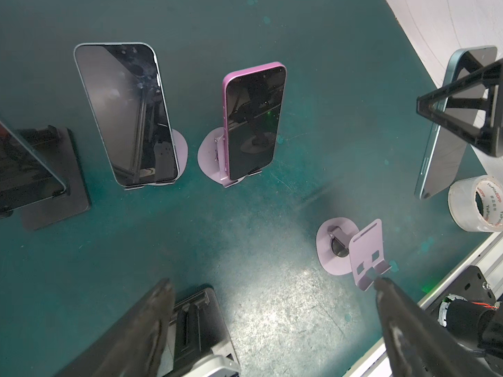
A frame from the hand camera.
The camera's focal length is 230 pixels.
(1) From the tips of the fingers, how far forward along the approach axis is the bare stand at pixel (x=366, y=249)?
Solution: 16.4 cm.
(2) Along the gripper's pointing direction, how far is the fingertip plane from the pink phone at pixel (x=254, y=120)?
Solution: 19.1 cm.
(3) Estimate the left/right move needed to align the gripper with the bare stand.
Solution: Right 12.6 cm.
(4) in gripper frame, up/down to the teal phone at pixel (x=125, y=112)?
Solution: Up 2.0 cm.
(5) Which horizontal and vertical shift centers the end effector on the pink phone at pixel (x=254, y=120)?
Solution: Left 1.8 cm, up 0.9 cm.
(6) L/R offset to the teal phone at pixel (x=125, y=112) from the tips?
Solution: Left 15.2 cm.
(7) What advance is still needed to bring the fingertips level with the teal phone at pixel (x=125, y=112)?
Solution: 18.2 cm.
